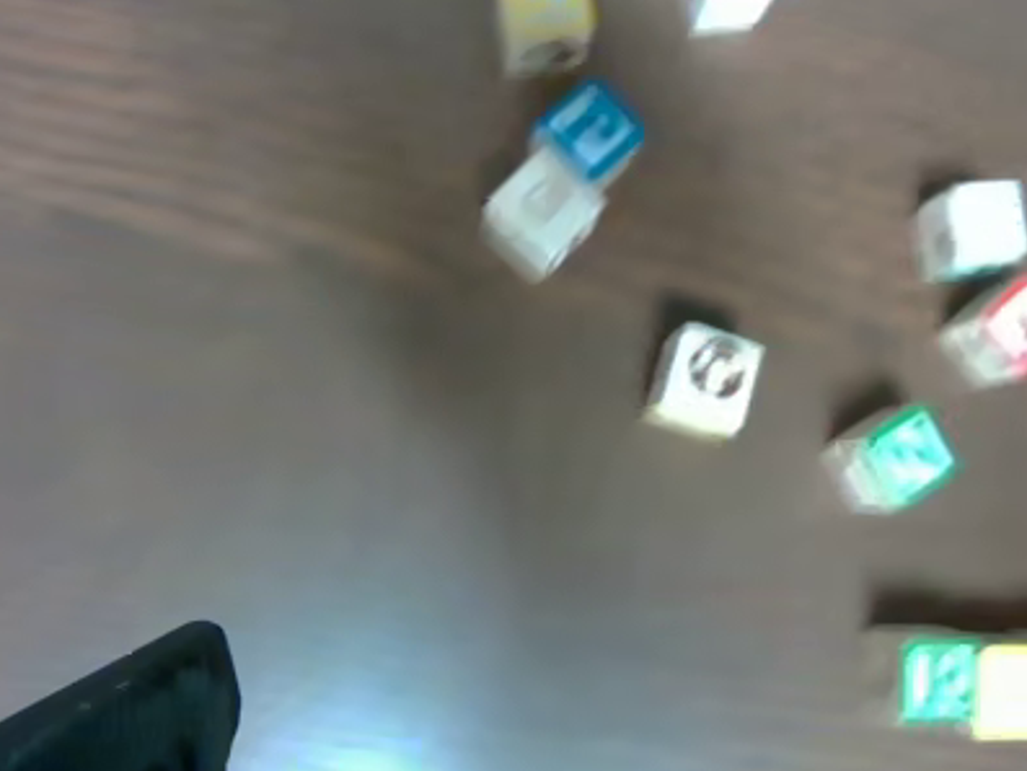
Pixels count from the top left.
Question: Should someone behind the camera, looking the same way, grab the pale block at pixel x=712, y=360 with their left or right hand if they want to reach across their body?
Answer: Left.

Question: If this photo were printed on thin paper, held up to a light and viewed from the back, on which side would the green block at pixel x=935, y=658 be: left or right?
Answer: Left.

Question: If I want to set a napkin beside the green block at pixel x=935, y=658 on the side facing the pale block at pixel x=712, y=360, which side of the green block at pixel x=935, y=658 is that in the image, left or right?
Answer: Left.

